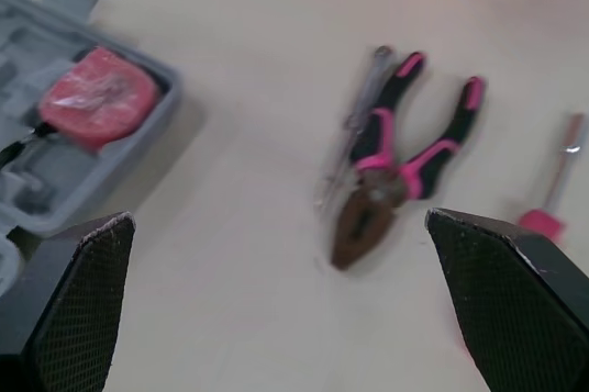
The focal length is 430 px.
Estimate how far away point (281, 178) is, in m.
0.237
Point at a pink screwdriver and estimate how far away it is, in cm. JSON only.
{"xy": [540, 220], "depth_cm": 20.9}
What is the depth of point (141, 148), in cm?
23.1
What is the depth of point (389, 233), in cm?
22.1
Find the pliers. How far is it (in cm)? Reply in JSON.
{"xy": [388, 183], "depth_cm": 22.0}
